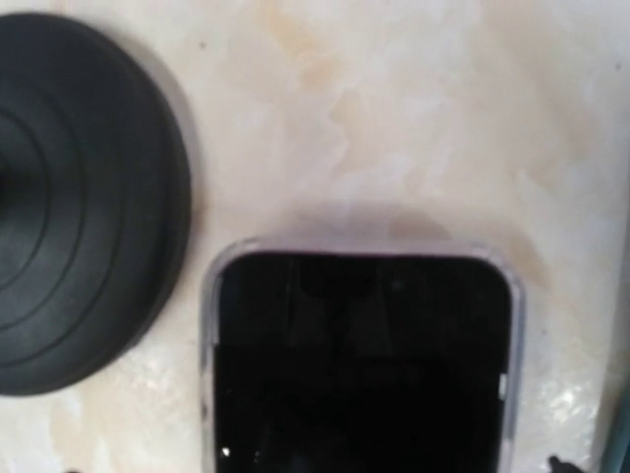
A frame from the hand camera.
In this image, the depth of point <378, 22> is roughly 0.13 m.
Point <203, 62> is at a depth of 0.14 m.
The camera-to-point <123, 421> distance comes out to 0.14 m.
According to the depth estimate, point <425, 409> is 0.11 m from the camera.
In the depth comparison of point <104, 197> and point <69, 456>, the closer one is point <104, 197>.
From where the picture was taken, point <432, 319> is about 0.11 m away.
